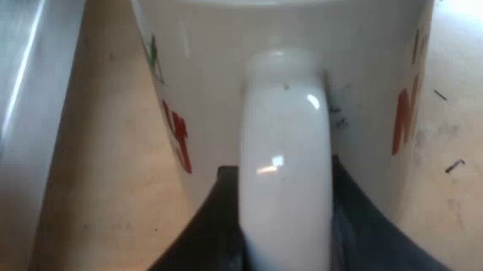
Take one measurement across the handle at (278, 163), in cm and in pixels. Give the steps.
True span ≈ 1.6 cm
Edges: (240, 163), (330, 163)
Span in pixels = 330 - 240 = 90 px
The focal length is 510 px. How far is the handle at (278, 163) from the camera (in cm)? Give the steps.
Distance = focal length × true span / span in pixels = 510 × 1.6 / 90 = 9.1 cm
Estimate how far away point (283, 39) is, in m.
0.11
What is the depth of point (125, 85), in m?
0.23
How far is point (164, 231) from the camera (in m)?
0.19
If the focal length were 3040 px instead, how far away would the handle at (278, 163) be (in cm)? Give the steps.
Distance = focal length × true span / span in pixels = 3040 × 1.6 / 90 = 54.0 cm
